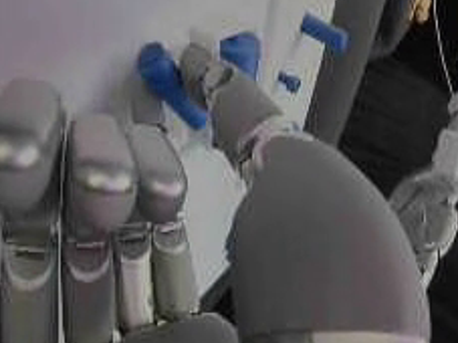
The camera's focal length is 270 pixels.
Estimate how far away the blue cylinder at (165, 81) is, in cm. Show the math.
Real size ≈ 4.7 cm
Endpoints: (144, 49), (196, 127)
Size in the image = √((196 - 144)² + (127 - 49)²) = 94 px
Distance = focal length · real size / size in the image = 270 · 4.7 / 94 = 13.5 cm
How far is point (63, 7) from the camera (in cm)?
9.5
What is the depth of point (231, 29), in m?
0.174
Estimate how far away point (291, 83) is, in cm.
23.2
